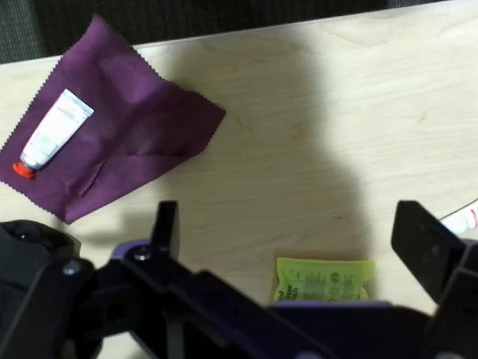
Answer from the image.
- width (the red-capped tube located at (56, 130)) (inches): 1.0
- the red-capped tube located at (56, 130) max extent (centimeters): 8.8
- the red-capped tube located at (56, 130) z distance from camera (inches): 13.8
